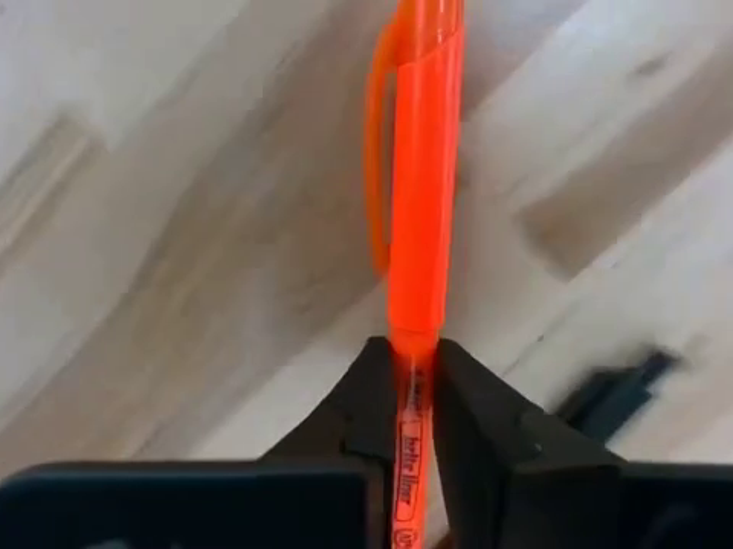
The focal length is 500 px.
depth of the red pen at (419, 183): 3.5 inches.
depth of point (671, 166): 4.2 inches.
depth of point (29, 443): 4.8 inches.
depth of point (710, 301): 4.6 inches.
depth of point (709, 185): 4.2 inches.
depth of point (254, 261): 4.3 inches.
